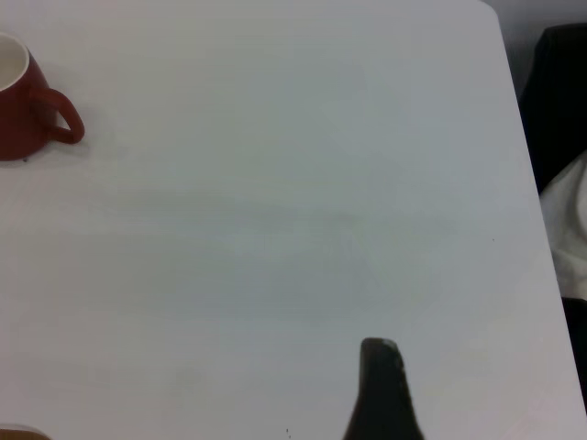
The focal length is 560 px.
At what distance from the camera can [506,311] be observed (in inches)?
19.79

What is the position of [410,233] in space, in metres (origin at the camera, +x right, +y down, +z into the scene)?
(0.117, 0.008, 0.534)

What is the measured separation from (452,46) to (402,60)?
6.9cm

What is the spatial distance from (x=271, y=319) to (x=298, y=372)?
51mm

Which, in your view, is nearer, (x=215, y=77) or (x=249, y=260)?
(x=249, y=260)

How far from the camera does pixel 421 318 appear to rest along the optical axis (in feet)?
1.62

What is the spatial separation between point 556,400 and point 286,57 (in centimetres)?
43.7

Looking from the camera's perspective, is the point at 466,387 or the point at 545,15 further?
the point at 545,15

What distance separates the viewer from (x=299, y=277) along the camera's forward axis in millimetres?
503

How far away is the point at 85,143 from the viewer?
0.55 m

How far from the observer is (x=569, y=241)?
67.8 centimetres

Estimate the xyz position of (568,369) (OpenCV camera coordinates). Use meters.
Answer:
(0.239, 0.124, 0.480)

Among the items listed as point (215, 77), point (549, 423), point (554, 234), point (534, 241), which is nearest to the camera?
point (549, 423)

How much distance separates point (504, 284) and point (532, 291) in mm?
25

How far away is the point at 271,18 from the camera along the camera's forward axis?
26.10 inches

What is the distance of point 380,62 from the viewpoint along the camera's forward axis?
0.64 m

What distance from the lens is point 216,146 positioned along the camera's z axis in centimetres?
56.6
